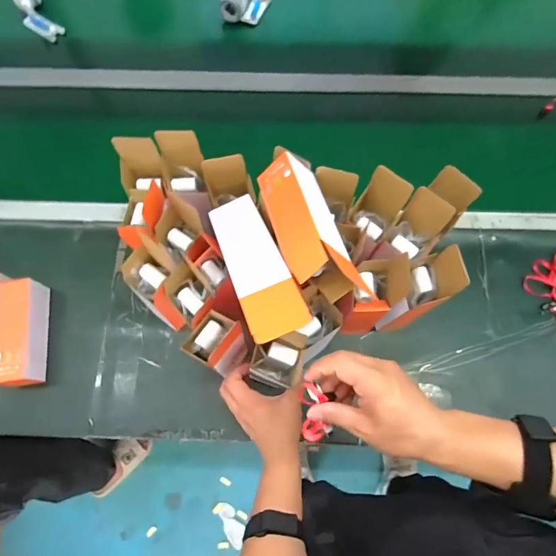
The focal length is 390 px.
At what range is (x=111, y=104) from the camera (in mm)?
1084

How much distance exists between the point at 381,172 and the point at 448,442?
36.1cm

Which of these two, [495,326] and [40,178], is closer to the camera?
[495,326]

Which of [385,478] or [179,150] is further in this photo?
[385,478]

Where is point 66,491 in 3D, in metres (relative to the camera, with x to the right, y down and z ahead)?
(-0.526, 0.531, 0.962)

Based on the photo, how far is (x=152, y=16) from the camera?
4.776 ft

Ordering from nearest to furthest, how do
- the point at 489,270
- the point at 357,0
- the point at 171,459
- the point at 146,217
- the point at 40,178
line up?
the point at 146,217
the point at 489,270
the point at 40,178
the point at 357,0
the point at 171,459

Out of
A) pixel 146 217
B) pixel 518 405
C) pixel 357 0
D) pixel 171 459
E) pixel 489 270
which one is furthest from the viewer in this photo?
pixel 171 459

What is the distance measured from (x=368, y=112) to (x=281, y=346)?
2.779 feet

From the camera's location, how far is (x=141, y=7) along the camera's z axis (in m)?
1.42

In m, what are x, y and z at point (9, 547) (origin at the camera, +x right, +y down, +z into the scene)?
(-0.836, 0.838, 1.201)

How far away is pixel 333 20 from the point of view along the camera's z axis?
4.149 ft

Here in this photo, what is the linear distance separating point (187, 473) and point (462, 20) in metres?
1.71

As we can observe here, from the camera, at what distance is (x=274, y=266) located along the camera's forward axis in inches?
17.78

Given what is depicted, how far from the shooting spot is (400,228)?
1.879ft

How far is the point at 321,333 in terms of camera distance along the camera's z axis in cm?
55.0

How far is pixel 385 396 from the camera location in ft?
1.19

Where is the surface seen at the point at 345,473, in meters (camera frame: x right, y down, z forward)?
(0.223, 0.646, 1.289)

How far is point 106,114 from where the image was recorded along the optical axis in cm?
108.5

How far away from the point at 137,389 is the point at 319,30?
48.93 inches

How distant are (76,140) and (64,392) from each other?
2.149 feet

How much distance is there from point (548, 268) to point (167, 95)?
1.05 meters

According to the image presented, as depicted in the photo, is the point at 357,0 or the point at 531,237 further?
the point at 357,0
